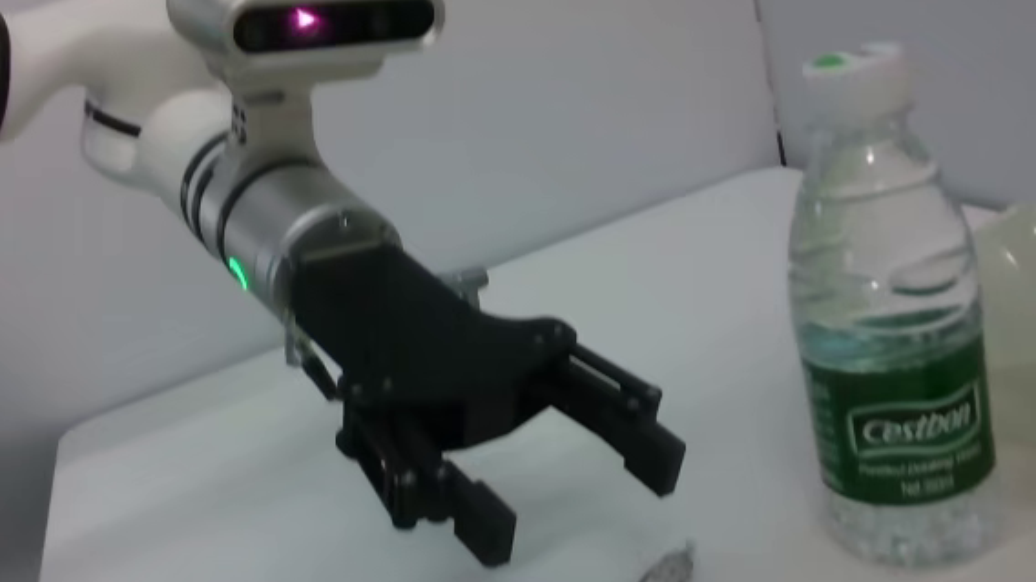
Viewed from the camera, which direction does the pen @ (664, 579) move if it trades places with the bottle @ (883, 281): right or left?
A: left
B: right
B
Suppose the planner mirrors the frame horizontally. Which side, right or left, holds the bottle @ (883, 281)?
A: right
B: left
B
